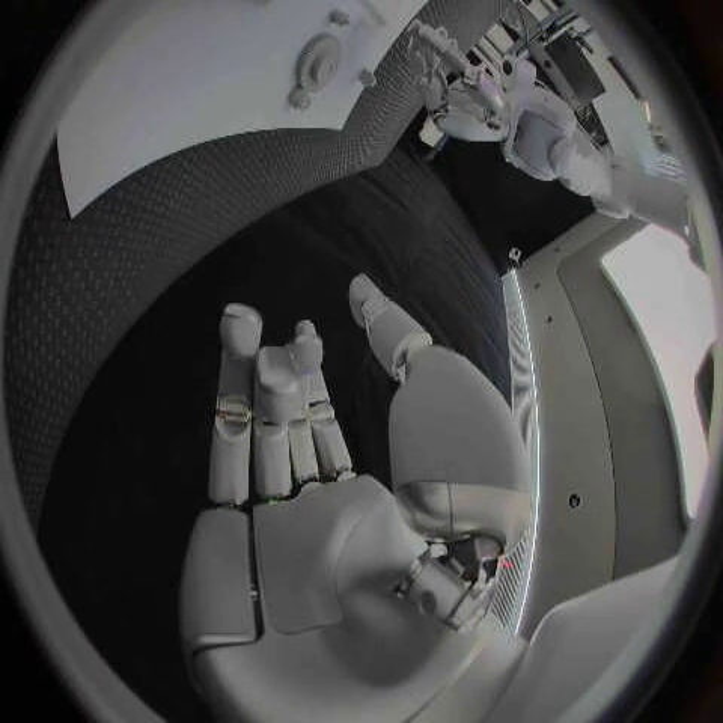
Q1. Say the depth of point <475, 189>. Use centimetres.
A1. Around 182.1 centimetres.

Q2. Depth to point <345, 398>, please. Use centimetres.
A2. Around 70.8 centimetres.

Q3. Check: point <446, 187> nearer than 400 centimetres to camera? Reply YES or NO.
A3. YES.

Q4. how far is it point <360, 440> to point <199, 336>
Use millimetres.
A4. Around 574 millimetres.

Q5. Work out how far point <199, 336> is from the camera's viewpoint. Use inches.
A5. Around 17.6 inches.

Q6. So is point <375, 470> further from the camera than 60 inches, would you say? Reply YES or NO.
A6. NO.

